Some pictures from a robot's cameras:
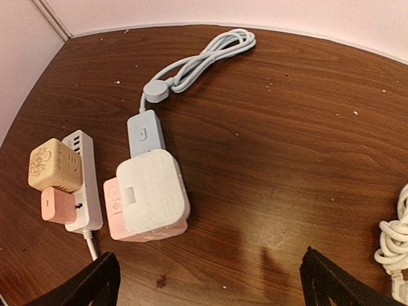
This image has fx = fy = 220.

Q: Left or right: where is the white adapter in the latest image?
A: Left.
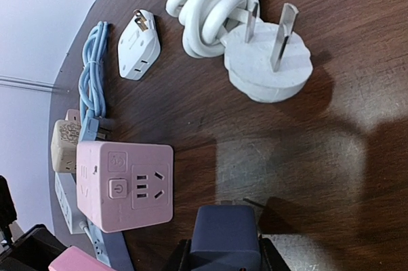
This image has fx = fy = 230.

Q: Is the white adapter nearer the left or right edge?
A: Left.
